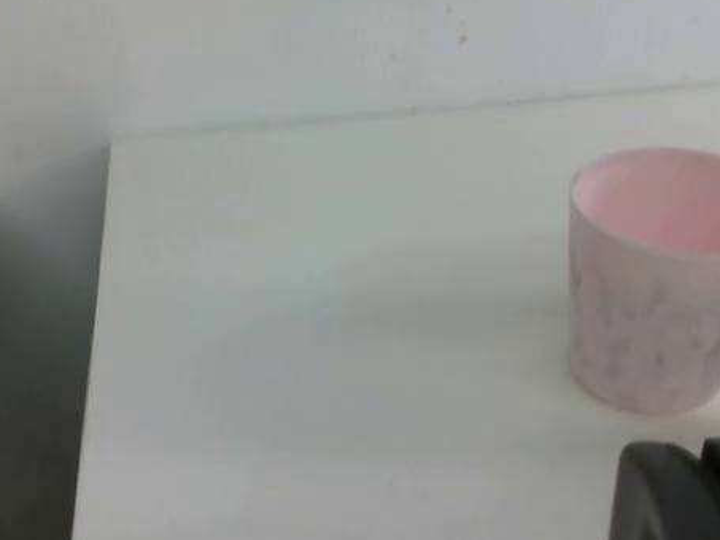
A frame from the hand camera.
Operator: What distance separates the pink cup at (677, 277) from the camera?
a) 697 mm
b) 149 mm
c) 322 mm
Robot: c) 322 mm
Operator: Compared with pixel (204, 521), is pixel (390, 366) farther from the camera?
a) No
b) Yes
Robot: b) Yes
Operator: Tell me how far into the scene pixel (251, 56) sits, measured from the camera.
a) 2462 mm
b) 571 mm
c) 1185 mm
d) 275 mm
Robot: b) 571 mm
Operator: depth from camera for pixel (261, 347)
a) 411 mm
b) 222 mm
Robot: a) 411 mm
